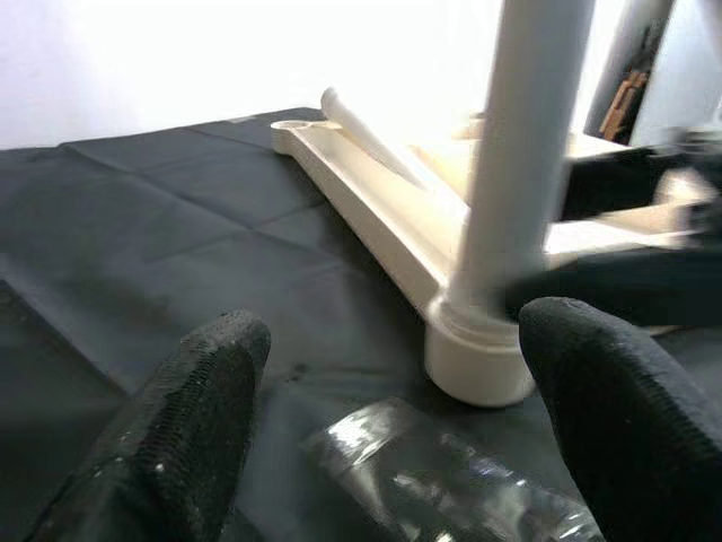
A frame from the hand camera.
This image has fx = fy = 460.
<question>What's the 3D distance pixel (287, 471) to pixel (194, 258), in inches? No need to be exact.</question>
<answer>8 inches</answer>
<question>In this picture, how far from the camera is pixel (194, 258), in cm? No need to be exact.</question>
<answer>35 centimetres</answer>
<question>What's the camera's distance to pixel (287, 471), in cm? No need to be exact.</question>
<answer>18 centimetres</answer>
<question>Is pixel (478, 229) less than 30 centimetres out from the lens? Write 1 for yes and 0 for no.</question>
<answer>1</answer>
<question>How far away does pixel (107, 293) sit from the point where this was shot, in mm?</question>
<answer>297 millimetres</answer>
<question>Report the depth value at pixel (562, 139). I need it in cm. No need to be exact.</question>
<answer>18 centimetres</answer>
